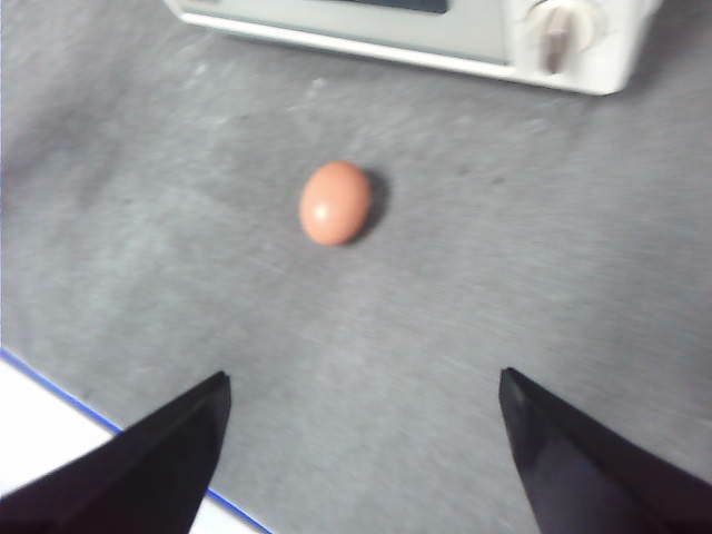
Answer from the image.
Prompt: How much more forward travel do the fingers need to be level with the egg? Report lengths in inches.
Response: Something like 8.1 inches.

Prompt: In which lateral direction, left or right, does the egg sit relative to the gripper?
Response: The answer is left.

